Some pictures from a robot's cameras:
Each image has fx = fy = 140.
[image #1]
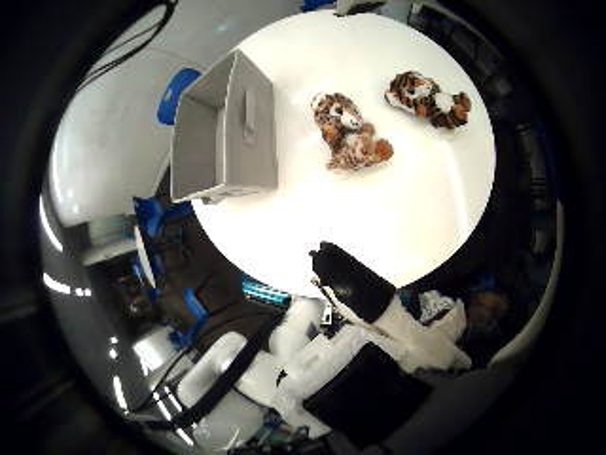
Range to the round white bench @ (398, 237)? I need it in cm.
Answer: It's about 25.9 cm away.
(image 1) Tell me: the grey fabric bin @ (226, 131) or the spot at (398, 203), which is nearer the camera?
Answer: I'd say the grey fabric bin @ (226, 131).
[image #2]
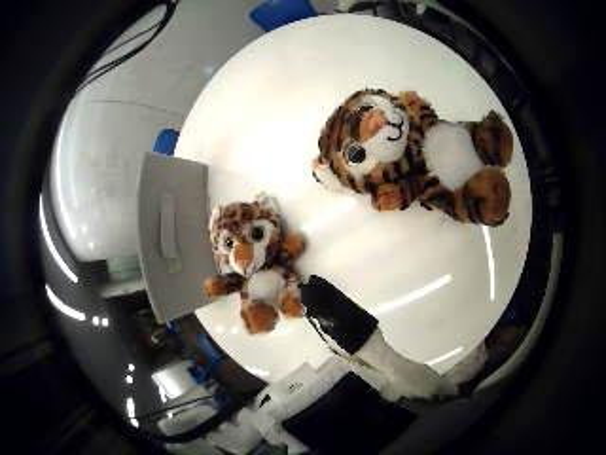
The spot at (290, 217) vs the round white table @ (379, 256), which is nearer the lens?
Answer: That's the round white table @ (379, 256).
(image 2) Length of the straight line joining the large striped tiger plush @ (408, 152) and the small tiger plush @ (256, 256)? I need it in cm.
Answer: Roughly 15.7 cm.
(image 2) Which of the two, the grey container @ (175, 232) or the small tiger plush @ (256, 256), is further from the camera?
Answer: The farther one is the grey container.
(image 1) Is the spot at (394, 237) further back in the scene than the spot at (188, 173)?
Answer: no
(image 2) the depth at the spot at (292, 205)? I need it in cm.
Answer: Close to 18.8 cm.
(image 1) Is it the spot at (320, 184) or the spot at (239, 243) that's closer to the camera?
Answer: Closer: the spot at (320, 184)
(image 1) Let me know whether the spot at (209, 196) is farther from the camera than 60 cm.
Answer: no
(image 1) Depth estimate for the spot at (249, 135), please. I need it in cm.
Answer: The camera is 23.4 cm from the spot at (249, 135).
